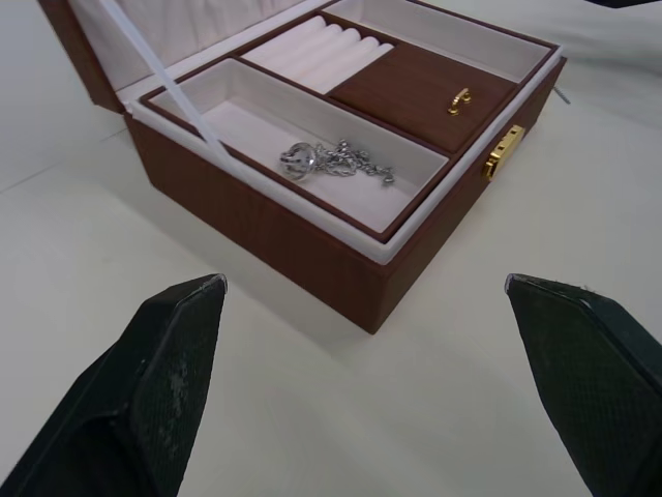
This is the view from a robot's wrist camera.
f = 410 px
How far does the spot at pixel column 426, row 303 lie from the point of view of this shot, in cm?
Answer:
20.7
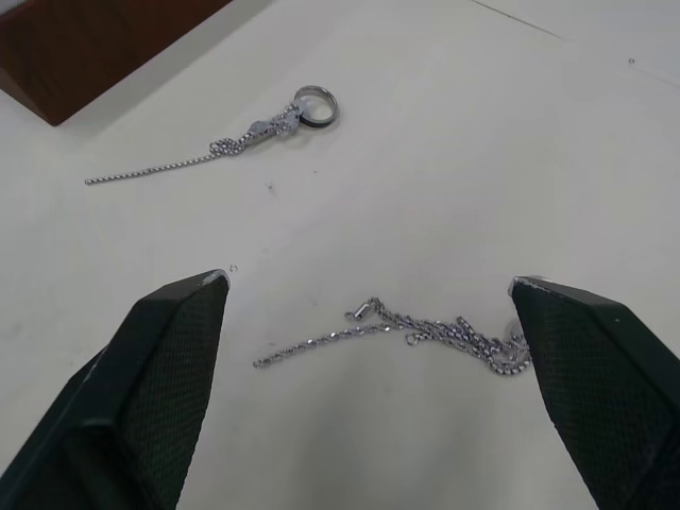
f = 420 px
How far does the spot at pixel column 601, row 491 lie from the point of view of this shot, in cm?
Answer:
7.0
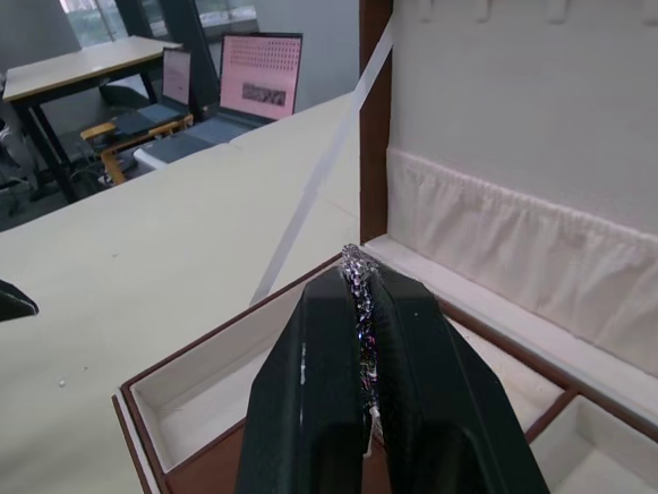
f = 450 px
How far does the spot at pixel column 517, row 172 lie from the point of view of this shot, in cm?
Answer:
20.5
